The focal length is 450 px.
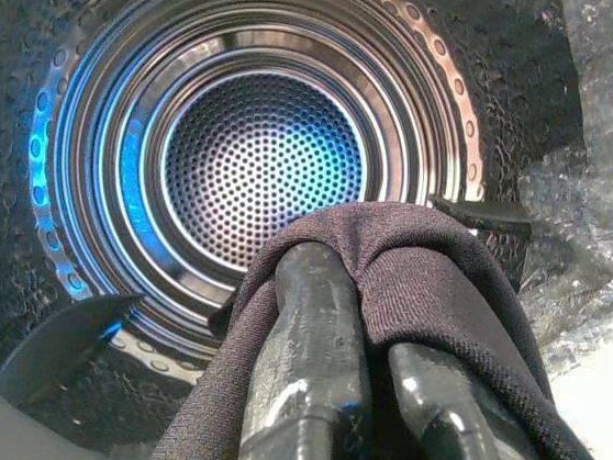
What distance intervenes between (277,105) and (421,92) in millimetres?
226

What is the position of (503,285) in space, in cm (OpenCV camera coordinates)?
(4.1, 1.2, 9.1)

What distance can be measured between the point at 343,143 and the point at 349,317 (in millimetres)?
674

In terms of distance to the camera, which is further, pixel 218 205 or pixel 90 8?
pixel 218 205

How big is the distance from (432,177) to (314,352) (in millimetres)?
647

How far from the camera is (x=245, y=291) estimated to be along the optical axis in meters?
0.096

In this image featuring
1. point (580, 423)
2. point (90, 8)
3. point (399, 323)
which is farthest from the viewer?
point (90, 8)

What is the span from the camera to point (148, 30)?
0.625 m

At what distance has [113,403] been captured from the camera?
469mm

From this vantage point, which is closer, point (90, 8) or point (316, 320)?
point (316, 320)

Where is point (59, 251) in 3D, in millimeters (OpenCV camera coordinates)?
(-333, 30, 610)

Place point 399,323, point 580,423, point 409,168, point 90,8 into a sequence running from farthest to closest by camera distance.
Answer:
point 409,168 → point 90,8 → point 580,423 → point 399,323

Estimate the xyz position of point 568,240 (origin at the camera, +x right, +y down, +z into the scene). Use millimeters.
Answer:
(129, 5, 215)

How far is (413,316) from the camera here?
0.206 ft

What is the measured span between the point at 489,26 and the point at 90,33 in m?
0.499

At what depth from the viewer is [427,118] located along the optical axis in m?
0.656

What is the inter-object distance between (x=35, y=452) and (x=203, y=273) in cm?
50.6

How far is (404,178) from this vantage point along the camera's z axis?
69.6 centimetres

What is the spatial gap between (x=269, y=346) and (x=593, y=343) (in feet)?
0.554

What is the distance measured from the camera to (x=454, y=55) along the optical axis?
58.6 cm

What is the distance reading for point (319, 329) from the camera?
0.208ft

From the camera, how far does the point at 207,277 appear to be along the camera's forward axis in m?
0.729

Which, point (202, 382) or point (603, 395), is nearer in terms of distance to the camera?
point (202, 382)
